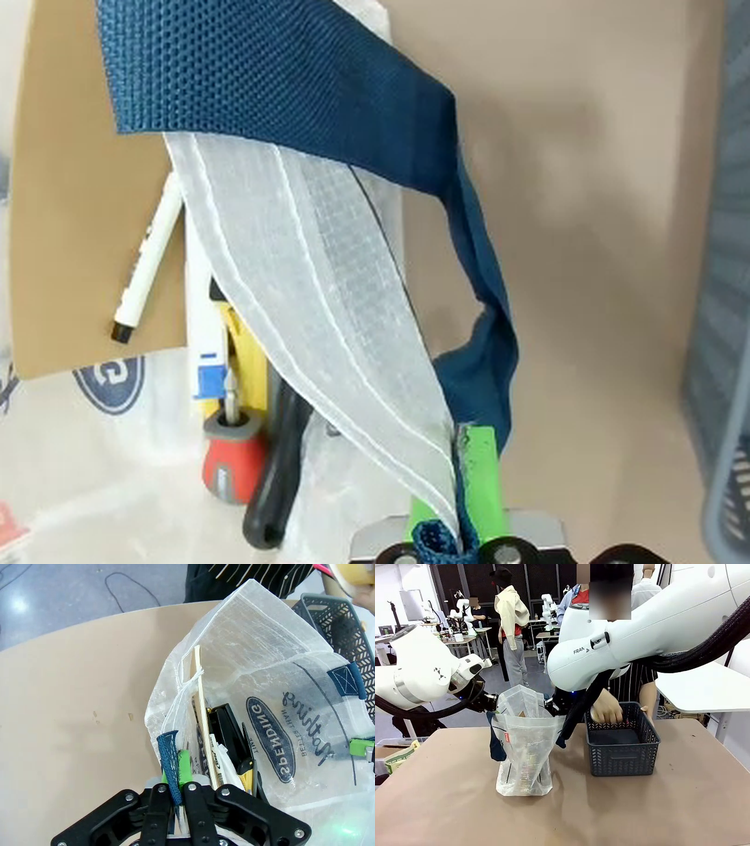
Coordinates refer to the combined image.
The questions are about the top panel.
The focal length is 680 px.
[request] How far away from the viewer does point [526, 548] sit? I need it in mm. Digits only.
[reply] 101
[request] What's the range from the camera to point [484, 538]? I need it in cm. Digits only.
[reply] 11.3
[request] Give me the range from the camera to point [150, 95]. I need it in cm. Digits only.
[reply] 8.4
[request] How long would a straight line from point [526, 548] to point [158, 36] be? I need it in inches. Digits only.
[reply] 3.7
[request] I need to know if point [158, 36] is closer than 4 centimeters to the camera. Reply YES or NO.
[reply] NO
